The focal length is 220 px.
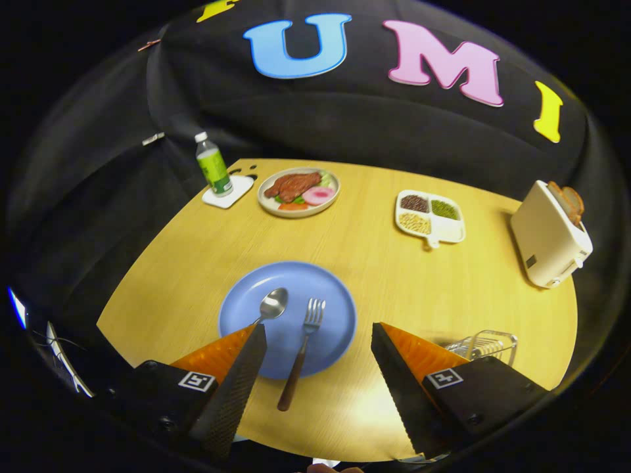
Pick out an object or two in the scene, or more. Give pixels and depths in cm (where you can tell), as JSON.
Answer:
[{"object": "wire cutlery holder", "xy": [486, 343]}, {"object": "blue plate", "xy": [316, 278], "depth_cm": 34.0}, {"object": "green-labelled bottle", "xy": [213, 166], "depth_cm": 50.1}, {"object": "fork", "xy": [304, 341], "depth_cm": 25.8}, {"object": "metal spoon", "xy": [275, 304], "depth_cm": 30.8}, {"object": "white toaster", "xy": [549, 237]}]

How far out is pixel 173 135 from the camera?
2.266 feet

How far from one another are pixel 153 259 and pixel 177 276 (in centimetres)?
12.4

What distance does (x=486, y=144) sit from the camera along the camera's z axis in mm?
470

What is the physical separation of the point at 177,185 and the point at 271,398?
1.057m

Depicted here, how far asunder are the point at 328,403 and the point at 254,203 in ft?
1.690

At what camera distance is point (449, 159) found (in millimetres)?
569

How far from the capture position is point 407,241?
1.314 ft

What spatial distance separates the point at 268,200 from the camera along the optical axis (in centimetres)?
51.9

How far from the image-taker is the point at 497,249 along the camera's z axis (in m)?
0.359

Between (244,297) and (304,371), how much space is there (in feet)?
0.533

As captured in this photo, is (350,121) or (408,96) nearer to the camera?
(408,96)

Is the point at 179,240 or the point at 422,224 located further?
the point at 179,240

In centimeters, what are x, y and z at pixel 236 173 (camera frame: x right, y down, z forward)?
(-28.6, -26.5, 71.4)

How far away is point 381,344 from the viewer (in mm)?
113

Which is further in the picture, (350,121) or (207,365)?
(350,121)

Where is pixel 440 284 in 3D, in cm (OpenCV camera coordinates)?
(21.5, 9.4, 31.9)

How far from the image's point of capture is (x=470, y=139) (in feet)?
1.589
